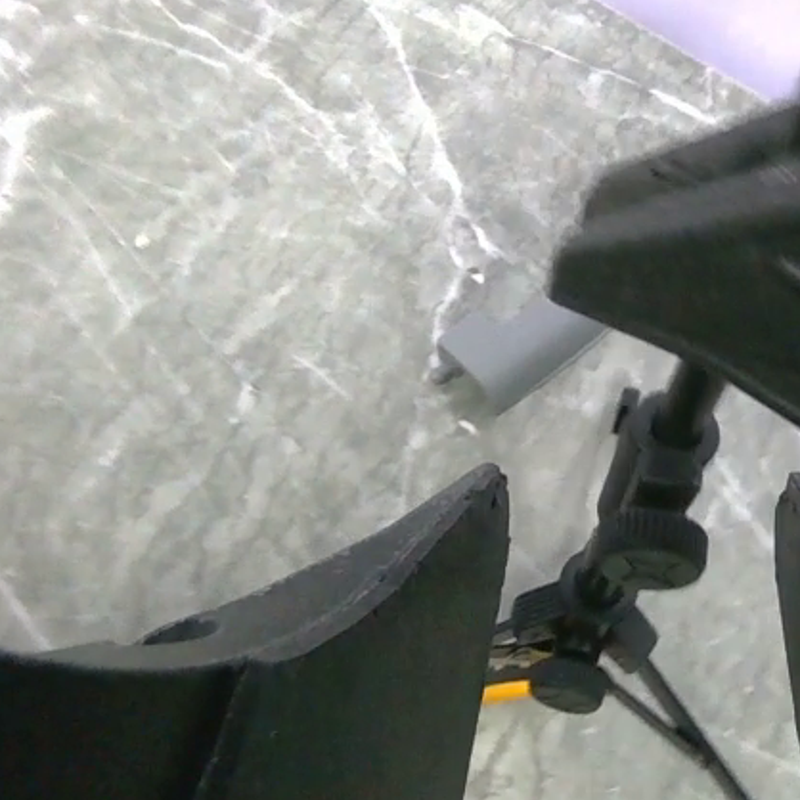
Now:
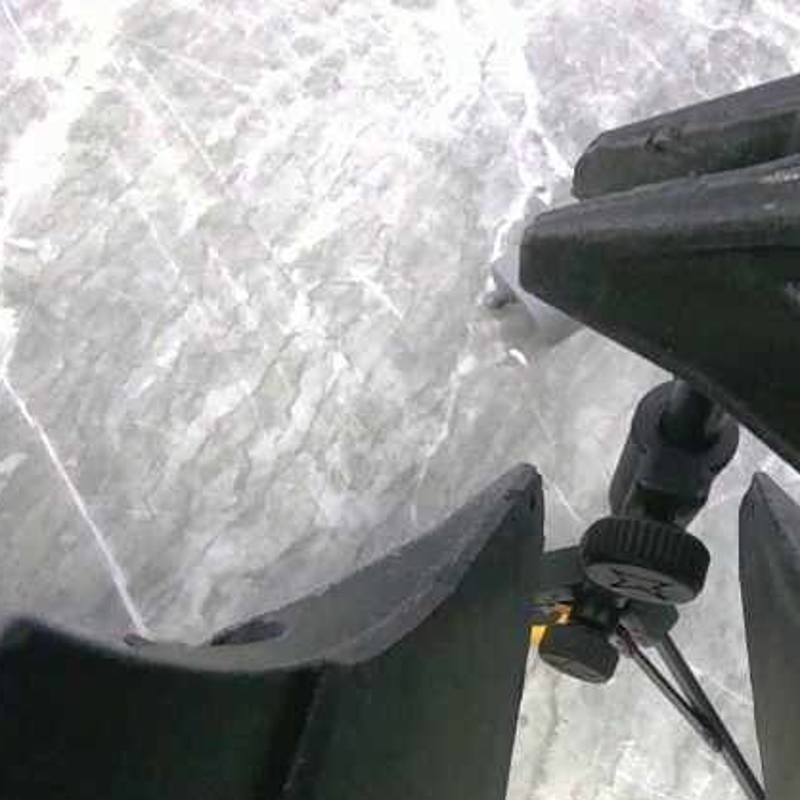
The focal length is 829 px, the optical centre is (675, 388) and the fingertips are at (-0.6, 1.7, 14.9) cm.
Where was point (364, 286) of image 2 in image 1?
[309, 371]
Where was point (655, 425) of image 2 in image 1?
[649, 429]
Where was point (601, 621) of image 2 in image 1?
[586, 650]
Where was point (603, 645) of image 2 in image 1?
[590, 672]
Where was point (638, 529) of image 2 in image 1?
[647, 517]
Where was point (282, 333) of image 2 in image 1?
[229, 423]
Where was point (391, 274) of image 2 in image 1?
[335, 359]
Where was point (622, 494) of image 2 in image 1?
[620, 494]
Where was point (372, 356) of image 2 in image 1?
[323, 439]
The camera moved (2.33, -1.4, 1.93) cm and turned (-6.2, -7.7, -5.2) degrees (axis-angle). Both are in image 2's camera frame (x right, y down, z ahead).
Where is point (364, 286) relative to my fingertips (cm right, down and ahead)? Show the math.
Same point in image 1: (309, 371)
Lens distortion: small
With the camera's turn undone = (309, 371) rotated by (6.2, 7.7, 5.2) degrees = (439, 257)
Shift in x = 439 − 364 = 75 px
Pixels from centre = 439 − 675 = -236 px
Depth = (focal length × move right − pixels from centre × move ahead) / shift = (829 × 2.33 − (-236) × 1.93) / 75 = (1931.57 − (-455.48)) / 75 = 2387.05 / 75 = 31.8 cm
Right of the camera = (x − centre x) × depth / focal length = (364 − 675) × 31.8 / 829 = -11.9 cm
Down from the camera = (y − centre y) × depth / focal length = (286 − 388) × 31.8 / 829 = -3.9 cm
From the fingertips = (right, down, depth) − fingertips = (-11.9, -3.9, 31.8) − (-0.6, 1.7, 14.9) = (-11.3, -5.6, 16.9) cm
Between the fingers? no
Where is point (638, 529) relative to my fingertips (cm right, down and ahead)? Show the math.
Same point in image 1: (647, 517)
Lens distortion: small
With the camera's turn undone = (647, 517) rotated by (6.2, 7.7, 5.2) degrees = (751, 429)
Shift in x = 751 − 638 = 113 px
Pixels from centre = 751 − 675 = 76 px
Depth = (focal length × move right − pixels from centre × move ahead) / shift = (829 × 2.33 − 76 × 1.93) / 113 = (1931.57 − 146.68) / 113 = 1784.89 / 113 = 15.8 cm
Right of the camera = (x − centre x) × depth / focal length = (638 − 675) × 15.8 / 829 = -0.7 cm
Down from the camera = (y − centre y) × depth / focal length = (529 − 388) × 15.8 / 829 = 2.7 cm
From the fingertips = (right, down, depth) − fingertips = (-0.7, 2.7, 15.8) − (-0.6, 1.7, 14.9) = (-0.1, 1.0, 0.9) cm
Between the fingers? maybe
